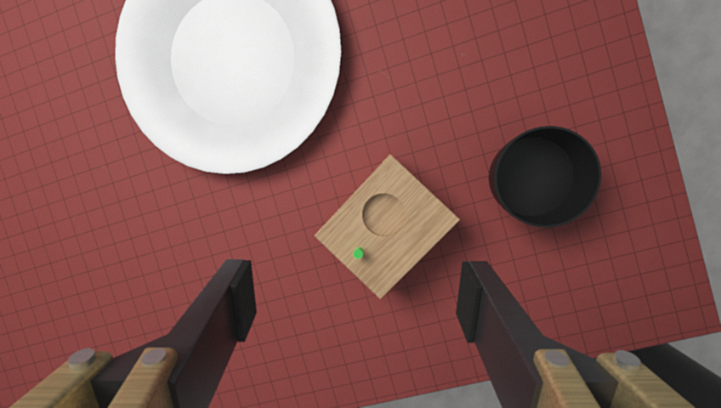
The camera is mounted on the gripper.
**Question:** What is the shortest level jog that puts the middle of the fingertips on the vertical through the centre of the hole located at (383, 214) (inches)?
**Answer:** Approximately 0.3 inches.

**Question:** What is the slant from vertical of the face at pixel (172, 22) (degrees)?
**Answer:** Approximately 69 degrees.

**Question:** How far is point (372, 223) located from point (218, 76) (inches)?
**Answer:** Approximately 7.8 inches.

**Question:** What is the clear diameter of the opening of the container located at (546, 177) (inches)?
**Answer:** Approximately 2.9 inches.

